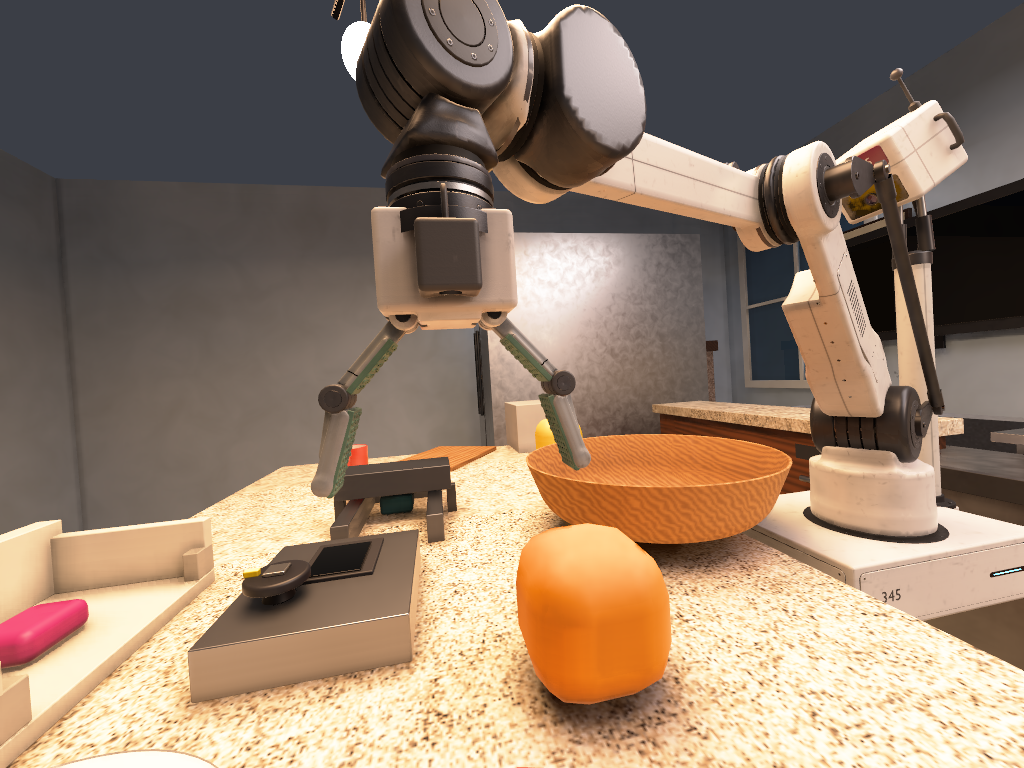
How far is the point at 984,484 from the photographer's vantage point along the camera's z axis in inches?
40.13

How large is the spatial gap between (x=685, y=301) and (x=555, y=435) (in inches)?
120.55

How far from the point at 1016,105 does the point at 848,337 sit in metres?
3.012

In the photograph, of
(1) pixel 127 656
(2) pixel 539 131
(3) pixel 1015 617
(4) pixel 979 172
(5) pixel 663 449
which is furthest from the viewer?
(4) pixel 979 172

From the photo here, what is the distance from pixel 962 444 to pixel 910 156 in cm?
242.1

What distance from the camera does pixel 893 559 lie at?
57.4cm

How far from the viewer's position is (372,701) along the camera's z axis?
0.357 meters

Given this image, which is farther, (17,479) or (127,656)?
(17,479)

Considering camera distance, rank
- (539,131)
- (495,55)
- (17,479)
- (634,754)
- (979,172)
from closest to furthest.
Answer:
(495,55) → (539,131) → (634,754) → (979,172) → (17,479)

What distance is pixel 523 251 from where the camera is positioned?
2.727m

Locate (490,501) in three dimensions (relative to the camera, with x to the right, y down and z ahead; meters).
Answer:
(-0.050, 0.273, 0.919)

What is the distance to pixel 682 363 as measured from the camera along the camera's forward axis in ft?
9.718

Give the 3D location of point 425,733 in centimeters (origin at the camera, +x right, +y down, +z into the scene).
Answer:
(-7.0, 28.3, 32.1)

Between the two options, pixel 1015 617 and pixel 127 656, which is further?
pixel 1015 617

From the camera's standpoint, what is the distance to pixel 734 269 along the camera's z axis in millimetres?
4096

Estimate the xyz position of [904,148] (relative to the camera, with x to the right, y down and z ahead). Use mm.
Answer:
(702, -421, 708)

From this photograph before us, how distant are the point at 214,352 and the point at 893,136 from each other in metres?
4.095

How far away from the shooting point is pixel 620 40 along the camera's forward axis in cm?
26.7

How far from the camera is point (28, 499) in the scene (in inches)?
107.56

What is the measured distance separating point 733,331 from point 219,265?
15.976 feet

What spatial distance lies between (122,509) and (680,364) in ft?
14.904

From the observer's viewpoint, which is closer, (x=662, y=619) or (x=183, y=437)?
(x=662, y=619)

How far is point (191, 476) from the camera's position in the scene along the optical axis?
327.2cm
